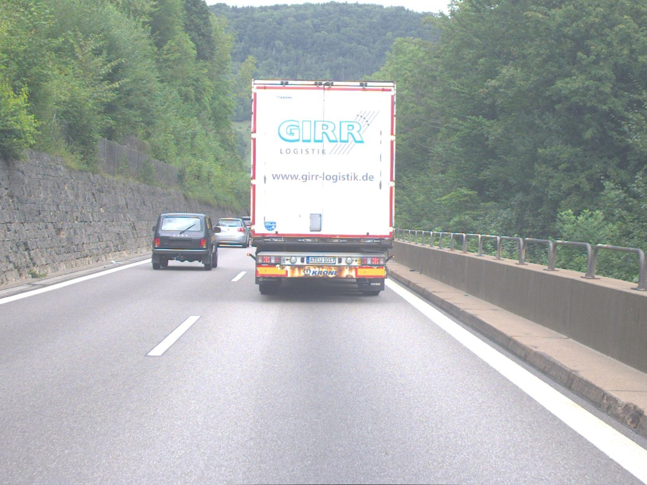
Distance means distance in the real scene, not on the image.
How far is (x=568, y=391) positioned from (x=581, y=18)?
3680cm

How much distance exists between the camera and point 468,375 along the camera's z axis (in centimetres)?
1348

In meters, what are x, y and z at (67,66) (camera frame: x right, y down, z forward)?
(-7.96, -5.45, 43.17)

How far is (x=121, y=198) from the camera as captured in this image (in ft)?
155

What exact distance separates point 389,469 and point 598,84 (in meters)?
38.3

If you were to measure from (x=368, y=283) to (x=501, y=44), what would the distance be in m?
36.8

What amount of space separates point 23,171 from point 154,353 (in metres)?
17.9

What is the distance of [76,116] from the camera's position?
42.5m

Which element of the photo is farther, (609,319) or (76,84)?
(76,84)

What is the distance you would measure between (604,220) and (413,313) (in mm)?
21890

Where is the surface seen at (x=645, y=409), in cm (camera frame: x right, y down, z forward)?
(242, 125, 1037)

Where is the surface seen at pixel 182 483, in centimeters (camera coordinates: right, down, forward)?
(-81, 137, 793)

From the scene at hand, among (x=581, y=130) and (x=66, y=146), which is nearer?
(x=66, y=146)

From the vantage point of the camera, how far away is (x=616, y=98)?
45262 millimetres

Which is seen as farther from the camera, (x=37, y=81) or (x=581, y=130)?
(x=581, y=130)

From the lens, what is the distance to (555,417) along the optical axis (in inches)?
421

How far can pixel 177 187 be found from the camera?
68.3m

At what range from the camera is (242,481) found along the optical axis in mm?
7964

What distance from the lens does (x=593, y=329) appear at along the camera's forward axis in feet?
50.6

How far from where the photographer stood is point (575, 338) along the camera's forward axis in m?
16.1

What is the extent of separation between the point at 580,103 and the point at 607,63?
4.22 m

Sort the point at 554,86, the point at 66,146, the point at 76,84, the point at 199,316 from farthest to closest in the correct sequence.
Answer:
1. the point at 554,86
2. the point at 76,84
3. the point at 66,146
4. the point at 199,316

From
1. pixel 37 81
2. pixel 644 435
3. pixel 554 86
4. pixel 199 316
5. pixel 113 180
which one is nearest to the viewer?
pixel 644 435
